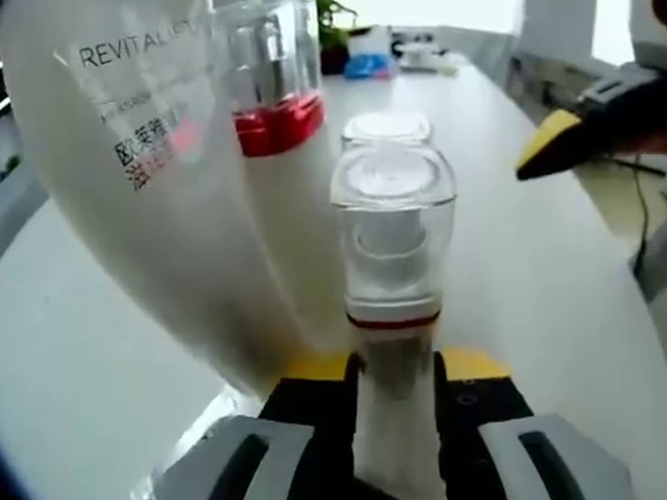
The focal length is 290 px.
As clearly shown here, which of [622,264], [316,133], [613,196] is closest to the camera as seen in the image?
[316,133]

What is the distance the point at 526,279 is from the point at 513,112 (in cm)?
43.0

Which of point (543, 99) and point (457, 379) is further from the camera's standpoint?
point (543, 99)

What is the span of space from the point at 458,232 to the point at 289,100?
0.18 m

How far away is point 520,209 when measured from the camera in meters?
0.23

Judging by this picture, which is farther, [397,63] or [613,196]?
[613,196]

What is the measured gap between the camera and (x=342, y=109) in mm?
488

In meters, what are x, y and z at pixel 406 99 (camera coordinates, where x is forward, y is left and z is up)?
(0.511, -0.138, 0.302)

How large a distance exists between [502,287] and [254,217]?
0.555 feet

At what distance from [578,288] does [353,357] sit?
17.5cm

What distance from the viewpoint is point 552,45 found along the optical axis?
4.128 feet

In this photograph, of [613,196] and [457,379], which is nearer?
[457,379]

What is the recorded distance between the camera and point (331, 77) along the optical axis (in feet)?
2.54

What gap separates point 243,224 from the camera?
69 mm

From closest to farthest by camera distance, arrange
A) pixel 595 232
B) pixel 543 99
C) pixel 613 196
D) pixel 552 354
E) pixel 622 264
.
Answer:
1. pixel 552 354
2. pixel 622 264
3. pixel 595 232
4. pixel 613 196
5. pixel 543 99

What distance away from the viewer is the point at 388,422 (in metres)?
0.13

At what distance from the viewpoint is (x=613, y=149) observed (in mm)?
96

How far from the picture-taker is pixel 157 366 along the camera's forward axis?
0.16 meters

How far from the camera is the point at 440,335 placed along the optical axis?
6.20 inches

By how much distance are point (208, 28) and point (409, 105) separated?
0.50 m

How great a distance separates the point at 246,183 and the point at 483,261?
0.18 meters

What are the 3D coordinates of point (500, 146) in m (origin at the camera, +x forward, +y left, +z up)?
(0.320, -0.219, 0.136)

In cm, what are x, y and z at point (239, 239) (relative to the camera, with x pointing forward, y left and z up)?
(6.7, 2.3, 0.2)
